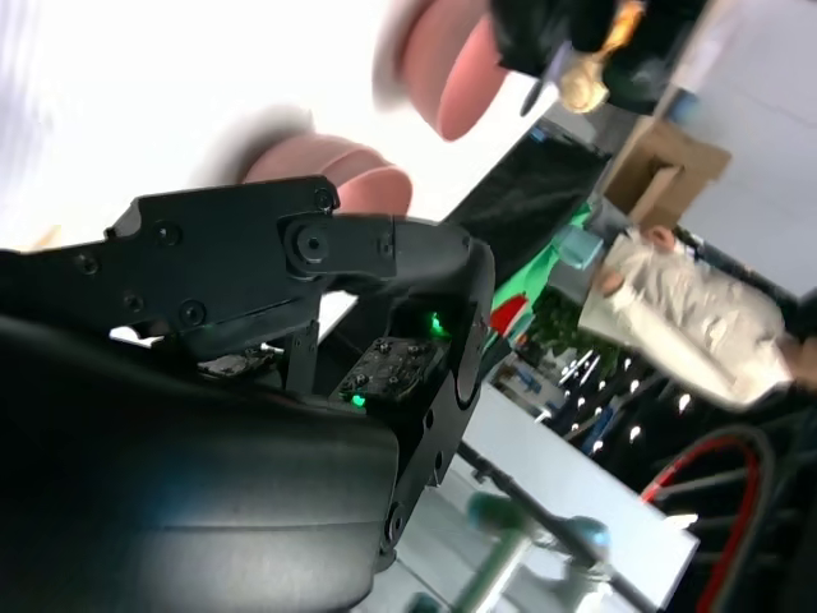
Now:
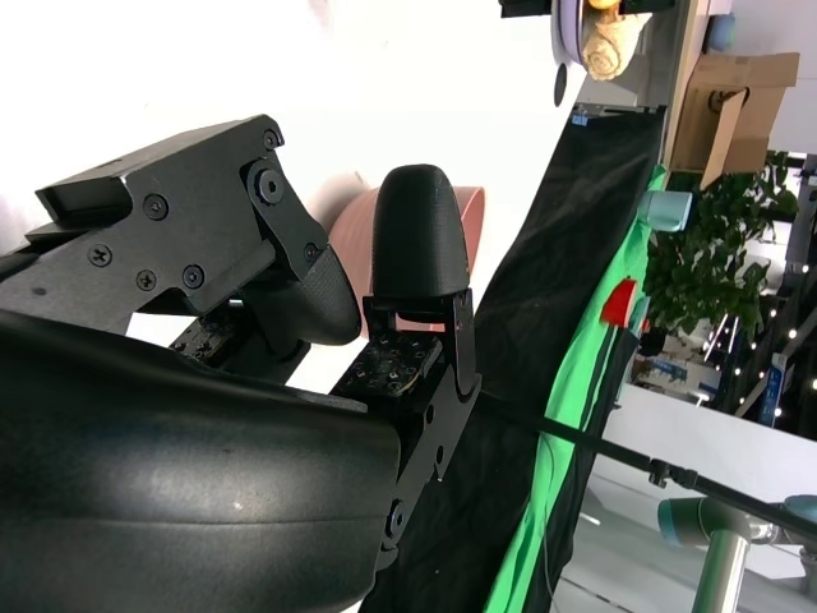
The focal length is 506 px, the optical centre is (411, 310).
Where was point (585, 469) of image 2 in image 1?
hidden
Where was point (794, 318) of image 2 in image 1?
[641, 373]
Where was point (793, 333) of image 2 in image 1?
[635, 384]
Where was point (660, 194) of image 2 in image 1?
[577, 231]
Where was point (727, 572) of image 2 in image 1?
[505, 563]
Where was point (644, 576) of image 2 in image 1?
[438, 549]
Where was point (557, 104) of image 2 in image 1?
[522, 114]
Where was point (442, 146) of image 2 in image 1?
[403, 114]
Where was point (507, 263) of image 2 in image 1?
hidden
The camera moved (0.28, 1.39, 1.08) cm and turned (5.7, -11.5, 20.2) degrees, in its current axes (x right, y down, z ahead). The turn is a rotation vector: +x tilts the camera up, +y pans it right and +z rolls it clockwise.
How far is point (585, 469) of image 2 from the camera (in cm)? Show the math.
Same point in image 1: hidden, so can't triangulate
Estimated depth ≈ 129.0 cm
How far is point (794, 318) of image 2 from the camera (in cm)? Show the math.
Same point in image 1: (641, 373)
Lens distortion: small
Without the rotation = (641, 373) rotated by (-5.7, 11.5, -20.2) degrees = (798, 320)
Parallax in x = 798 - 794 = 4 px, too small to triangulate
Estimated depth ≈ 406.9 cm
